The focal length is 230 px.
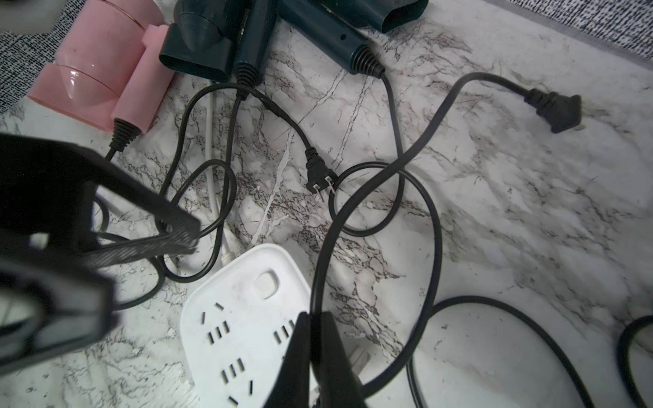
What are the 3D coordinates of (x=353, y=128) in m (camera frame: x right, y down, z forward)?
(0.035, -0.066, 0.230)

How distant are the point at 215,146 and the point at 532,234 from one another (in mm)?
300

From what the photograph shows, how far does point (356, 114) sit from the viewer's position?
9.23 inches

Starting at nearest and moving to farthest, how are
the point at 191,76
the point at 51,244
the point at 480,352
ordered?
the point at 51,244, the point at 480,352, the point at 191,76

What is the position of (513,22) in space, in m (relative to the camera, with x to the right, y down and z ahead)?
(0.205, -0.171, 0.238)

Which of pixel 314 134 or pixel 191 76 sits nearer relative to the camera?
pixel 314 134

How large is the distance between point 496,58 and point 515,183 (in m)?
0.126

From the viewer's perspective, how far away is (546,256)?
0.566ft

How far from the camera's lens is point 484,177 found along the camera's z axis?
19.7 centimetres

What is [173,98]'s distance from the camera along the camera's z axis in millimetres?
281

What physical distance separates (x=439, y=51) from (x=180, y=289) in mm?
340

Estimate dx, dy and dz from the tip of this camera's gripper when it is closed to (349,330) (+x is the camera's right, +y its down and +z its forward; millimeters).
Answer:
(24, 45, 83)

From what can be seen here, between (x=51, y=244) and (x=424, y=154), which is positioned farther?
(x=424, y=154)

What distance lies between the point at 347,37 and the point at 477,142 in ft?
0.510

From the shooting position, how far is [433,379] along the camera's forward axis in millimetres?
161

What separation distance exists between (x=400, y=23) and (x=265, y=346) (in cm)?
29.5

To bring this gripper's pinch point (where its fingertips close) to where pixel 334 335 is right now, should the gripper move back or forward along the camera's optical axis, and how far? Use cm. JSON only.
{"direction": "back", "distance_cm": 1.7}

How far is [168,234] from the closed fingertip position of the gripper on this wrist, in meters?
0.091

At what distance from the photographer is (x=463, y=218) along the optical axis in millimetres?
189

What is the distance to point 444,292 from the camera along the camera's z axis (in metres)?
0.175

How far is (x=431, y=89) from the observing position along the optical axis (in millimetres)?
230

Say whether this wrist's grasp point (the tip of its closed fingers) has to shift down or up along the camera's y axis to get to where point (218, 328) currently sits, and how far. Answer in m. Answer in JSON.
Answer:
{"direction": "down", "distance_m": 0.037}

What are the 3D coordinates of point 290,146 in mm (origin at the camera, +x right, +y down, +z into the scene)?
(-29, -49, 235)

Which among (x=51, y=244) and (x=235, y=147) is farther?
(x=235, y=147)

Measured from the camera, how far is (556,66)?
21.7 cm

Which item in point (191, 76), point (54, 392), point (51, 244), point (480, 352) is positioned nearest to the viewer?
point (51, 244)

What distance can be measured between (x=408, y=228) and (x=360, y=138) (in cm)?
9.2
